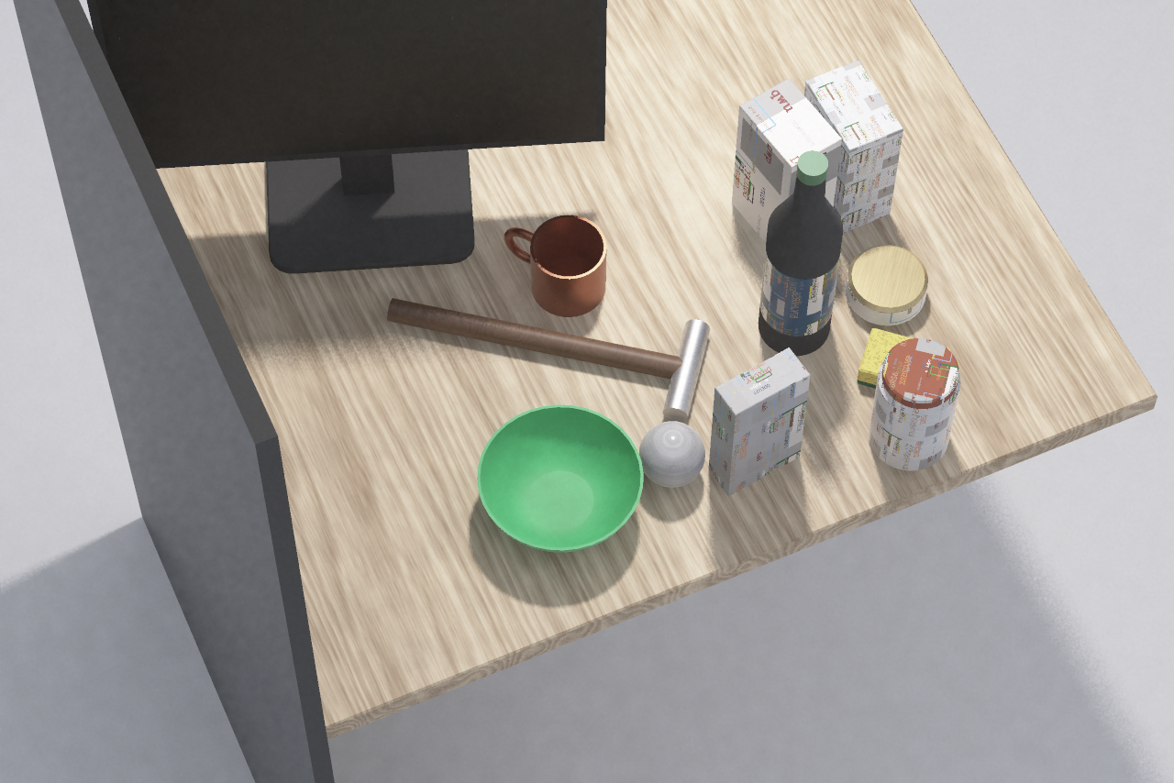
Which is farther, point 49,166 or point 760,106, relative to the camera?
point 49,166

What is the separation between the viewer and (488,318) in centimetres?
328.8

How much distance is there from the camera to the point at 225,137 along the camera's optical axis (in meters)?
3.25

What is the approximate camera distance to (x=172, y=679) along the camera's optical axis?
399.7 centimetres

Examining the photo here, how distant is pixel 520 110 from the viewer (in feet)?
10.68

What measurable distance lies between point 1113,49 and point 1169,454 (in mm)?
669

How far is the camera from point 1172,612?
4051mm

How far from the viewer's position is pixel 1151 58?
4.50 metres

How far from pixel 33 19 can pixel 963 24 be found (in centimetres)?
185.4

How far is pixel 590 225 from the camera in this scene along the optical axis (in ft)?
10.79

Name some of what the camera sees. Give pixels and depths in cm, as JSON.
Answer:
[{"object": "ball", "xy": [672, 454], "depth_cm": 316.0}, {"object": "box", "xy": [758, 421], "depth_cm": 310.5}]

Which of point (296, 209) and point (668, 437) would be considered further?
point (296, 209)

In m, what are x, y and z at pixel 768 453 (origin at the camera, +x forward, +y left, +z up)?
(3.179, -0.184, -0.063)

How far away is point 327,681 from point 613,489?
0.35 m

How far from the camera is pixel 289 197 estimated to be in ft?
11.09

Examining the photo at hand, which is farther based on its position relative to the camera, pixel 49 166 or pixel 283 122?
pixel 49 166

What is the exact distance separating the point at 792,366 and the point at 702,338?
203 mm

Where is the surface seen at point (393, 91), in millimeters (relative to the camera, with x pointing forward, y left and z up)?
(3208, 198, 307)
